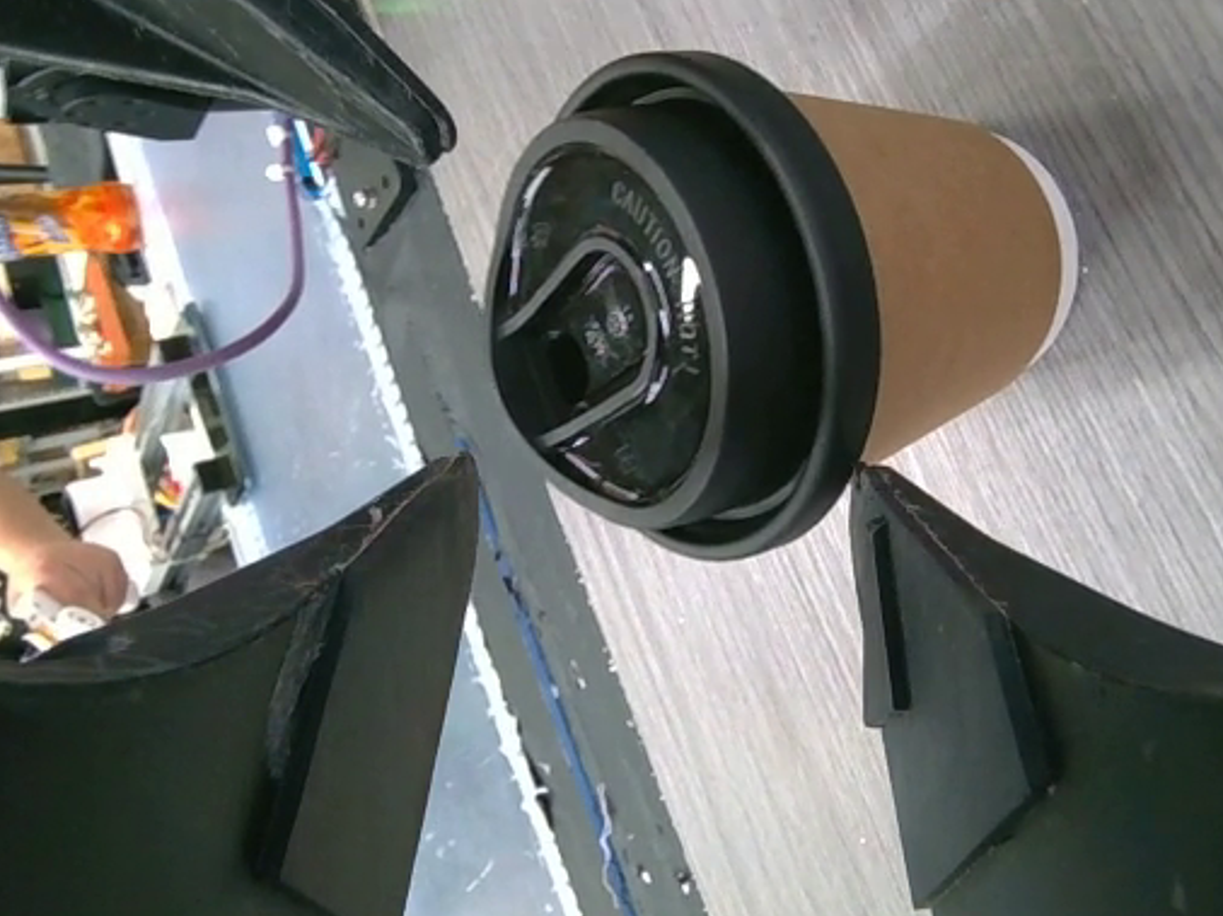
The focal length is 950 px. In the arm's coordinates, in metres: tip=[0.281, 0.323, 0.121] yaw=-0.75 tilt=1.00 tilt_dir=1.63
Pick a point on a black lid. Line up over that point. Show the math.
Black lid: pixel (656, 337)
Going straight down, the gripper lands at: (670, 479)
Offset right in the image: about -0.001 m
Offset up in the image: about 0.023 m
Image right, in the arm's axes = (cos(yaw), sin(yaw)) = (cos(-0.75), sin(-0.75)) = (0.732, -0.682)
Image up, in the arm's axes = (-sin(yaw), cos(yaw)) = (0.682, 0.732)
Move = offset right * image right + offset up * image up = -0.001 * (0.732, -0.682) + 0.023 * (0.682, 0.732) = (0.015, 0.018) m
Goal = tip + move = (0.281, 0.323) + (0.015, 0.018) = (0.296, 0.341) m
Distance to move = sqrt(0.015^2 + 0.018^2) = 0.023 m
Lined up to begin with (within 0.02 m)? 0.023 >= 0.02, so no
